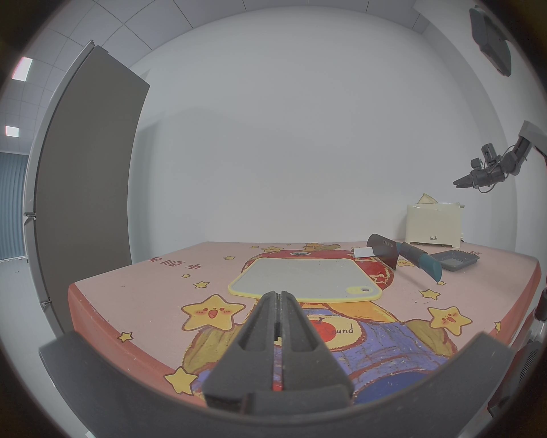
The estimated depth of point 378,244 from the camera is 0.341 metres.
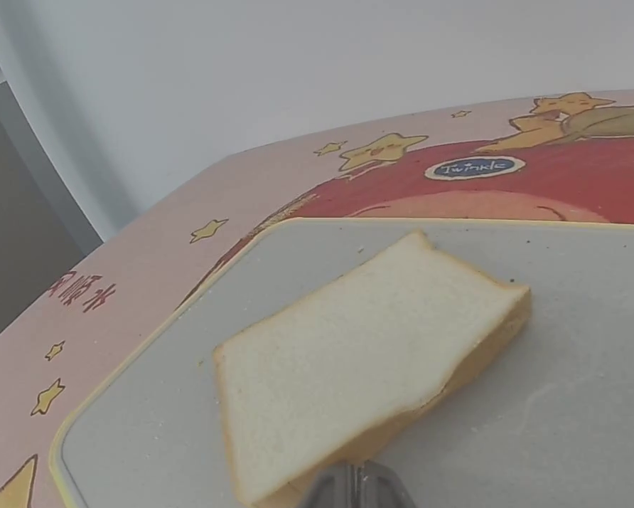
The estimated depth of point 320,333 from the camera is 0.120 metres.
